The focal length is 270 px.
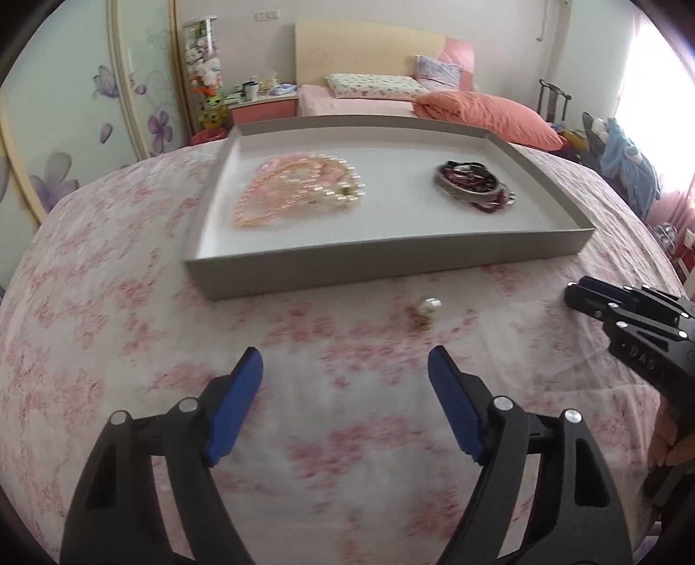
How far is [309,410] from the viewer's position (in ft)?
0.369

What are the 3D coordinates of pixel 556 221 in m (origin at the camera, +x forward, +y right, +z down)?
(0.214, 0.224, -0.067)

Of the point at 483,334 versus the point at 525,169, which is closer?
the point at 483,334

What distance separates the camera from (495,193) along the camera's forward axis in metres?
0.206

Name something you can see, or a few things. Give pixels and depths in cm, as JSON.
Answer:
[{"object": "grey tray", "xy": [391, 260], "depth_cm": 14.5}, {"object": "pearl earring", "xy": [426, 305], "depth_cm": 14.0}]

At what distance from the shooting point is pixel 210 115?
4.800 feet

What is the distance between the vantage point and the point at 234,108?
138.8 cm

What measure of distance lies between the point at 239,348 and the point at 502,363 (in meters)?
0.145

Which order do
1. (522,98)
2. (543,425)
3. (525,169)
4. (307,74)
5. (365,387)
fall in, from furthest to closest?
(522,98), (307,74), (525,169), (365,387), (543,425)

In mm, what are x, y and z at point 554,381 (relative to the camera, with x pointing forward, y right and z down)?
(118, 127, 60)

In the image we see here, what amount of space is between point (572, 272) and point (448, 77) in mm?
2224

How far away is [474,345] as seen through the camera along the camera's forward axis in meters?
0.135

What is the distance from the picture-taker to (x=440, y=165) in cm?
23.9

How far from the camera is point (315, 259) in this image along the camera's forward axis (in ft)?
0.435

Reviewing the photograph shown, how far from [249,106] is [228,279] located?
1832 mm

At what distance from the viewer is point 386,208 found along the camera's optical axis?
0.203 meters

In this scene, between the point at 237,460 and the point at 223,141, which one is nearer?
the point at 237,460

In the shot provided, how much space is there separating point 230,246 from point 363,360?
11.6cm
